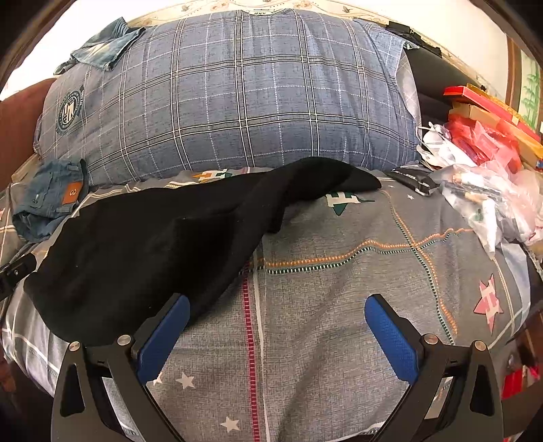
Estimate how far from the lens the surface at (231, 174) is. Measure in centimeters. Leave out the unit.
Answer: 41.9
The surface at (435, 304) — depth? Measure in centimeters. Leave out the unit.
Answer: 18.4
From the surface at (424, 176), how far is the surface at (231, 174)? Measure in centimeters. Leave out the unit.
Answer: 41.8
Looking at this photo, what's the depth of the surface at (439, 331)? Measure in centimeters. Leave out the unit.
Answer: 16.1
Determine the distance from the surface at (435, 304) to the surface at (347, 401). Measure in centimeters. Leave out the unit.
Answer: 15.0
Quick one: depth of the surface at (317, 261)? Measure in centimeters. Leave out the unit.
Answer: 23.0
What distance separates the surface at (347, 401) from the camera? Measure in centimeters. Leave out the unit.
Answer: 13.5
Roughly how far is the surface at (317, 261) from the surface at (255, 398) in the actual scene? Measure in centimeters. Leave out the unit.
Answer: 15.7
